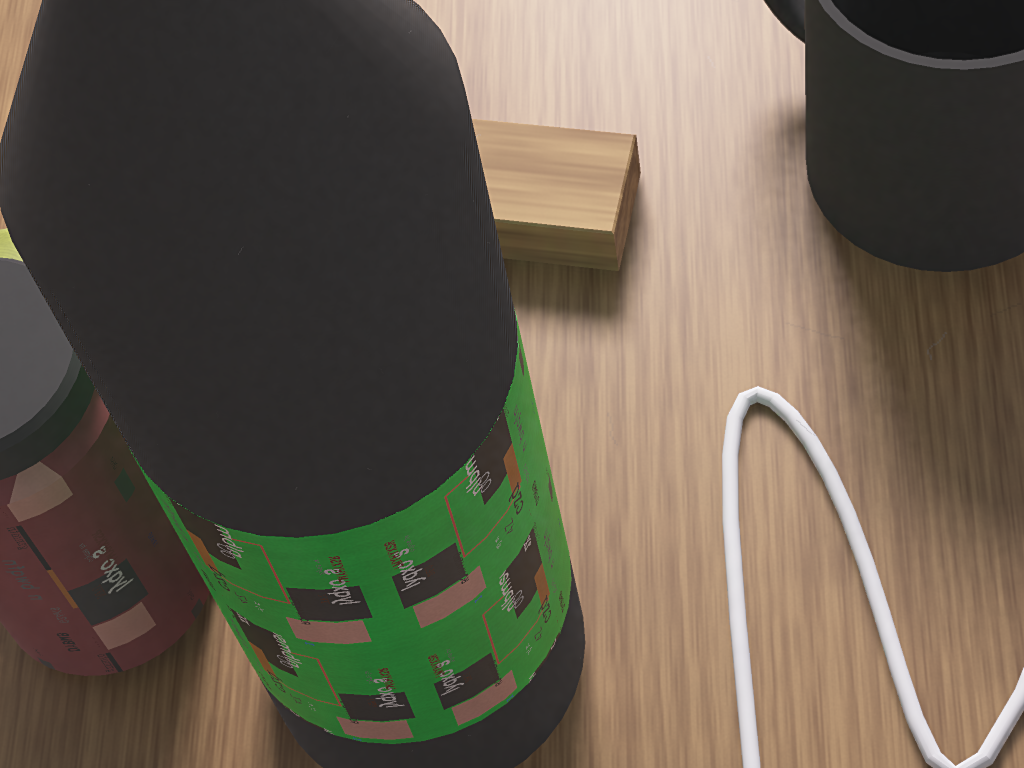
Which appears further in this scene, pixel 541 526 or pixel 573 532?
pixel 573 532

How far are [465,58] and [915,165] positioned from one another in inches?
6.73

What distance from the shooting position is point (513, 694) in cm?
53.6

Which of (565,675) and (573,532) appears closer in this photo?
(565,675)

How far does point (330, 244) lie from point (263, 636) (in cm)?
15.4

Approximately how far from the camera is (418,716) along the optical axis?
52.1cm

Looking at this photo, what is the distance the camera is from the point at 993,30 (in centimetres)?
65.4

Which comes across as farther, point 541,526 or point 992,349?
point 992,349

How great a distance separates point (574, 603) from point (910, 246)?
6.08 inches

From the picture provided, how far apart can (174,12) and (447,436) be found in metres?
0.12

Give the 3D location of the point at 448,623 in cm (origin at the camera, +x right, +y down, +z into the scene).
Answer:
(-1.4, 5.4, 48.5)

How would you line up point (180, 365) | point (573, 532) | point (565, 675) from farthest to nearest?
point (573, 532)
point (565, 675)
point (180, 365)

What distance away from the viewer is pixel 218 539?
1.471 ft

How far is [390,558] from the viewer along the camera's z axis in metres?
0.45

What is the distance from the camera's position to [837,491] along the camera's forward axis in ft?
1.95

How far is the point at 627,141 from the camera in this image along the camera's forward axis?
0.65 meters

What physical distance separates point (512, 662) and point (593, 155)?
0.18 metres

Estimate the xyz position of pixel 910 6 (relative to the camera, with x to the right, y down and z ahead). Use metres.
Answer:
(0.121, -0.115, 0.650)

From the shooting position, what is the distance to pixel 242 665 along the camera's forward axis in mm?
595

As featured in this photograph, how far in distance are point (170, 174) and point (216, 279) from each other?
0.068ft

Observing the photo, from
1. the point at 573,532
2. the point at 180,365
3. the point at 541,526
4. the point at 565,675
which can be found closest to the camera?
the point at 180,365

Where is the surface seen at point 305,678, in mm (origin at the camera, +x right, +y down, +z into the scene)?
(-49, 70, 507)

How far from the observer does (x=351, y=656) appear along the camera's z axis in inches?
19.21
